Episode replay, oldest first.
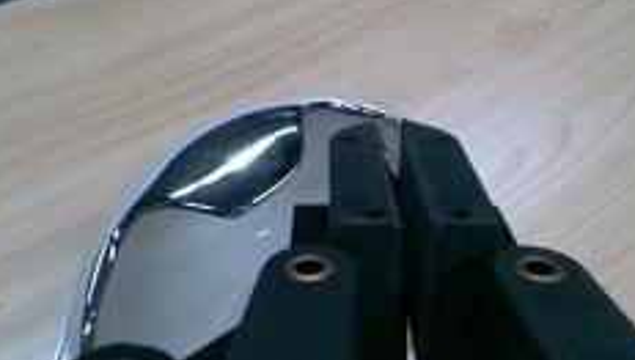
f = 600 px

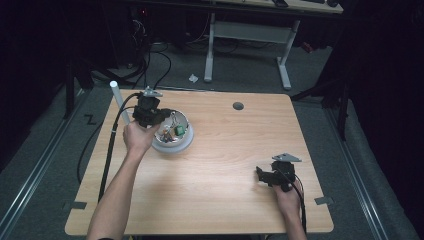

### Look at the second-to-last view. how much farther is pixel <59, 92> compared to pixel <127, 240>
6.1 in

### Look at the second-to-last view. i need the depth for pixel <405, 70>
13.1 in

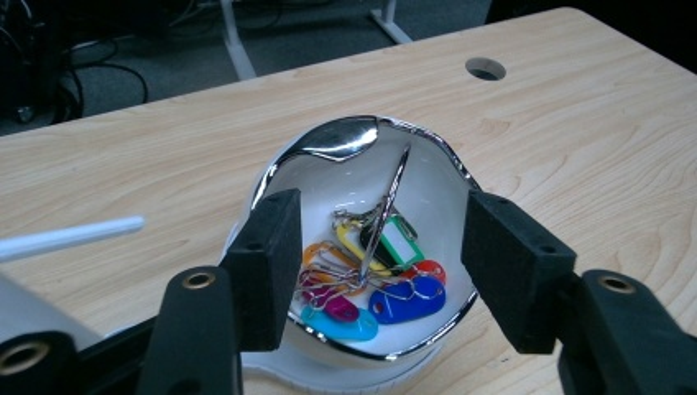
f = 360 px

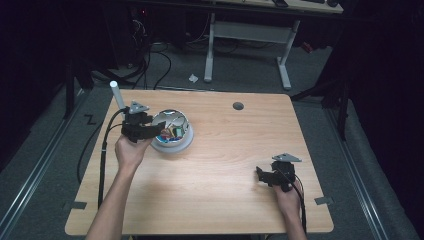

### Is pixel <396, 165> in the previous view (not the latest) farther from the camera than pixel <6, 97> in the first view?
no

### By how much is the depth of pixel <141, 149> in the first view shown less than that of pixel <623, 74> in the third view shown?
5.6 in

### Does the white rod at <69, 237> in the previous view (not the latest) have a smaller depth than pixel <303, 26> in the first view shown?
yes

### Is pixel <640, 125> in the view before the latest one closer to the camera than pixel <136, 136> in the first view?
no

